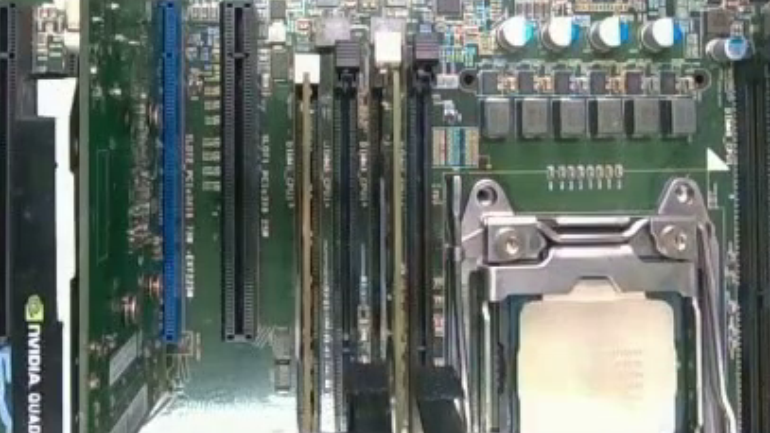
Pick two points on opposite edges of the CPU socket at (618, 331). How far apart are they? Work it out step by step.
Physical span ~ 7.5 cm
Edge pixels: (451, 331), (723, 331)
Span in the image = 723 - 451 = 272 px
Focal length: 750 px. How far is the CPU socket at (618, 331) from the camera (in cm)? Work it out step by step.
Distance from the camera = focal length * physical span / span in the image = 750 * 7.5 / 272 = 20.7 cm
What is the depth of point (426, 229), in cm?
20.5
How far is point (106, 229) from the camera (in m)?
0.146
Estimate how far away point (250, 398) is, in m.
0.203
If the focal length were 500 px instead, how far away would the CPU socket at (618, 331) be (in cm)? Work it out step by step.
Distance from the camera = focal length * physical span / span in the image = 500 * 7.5 / 272 = 13.8 cm
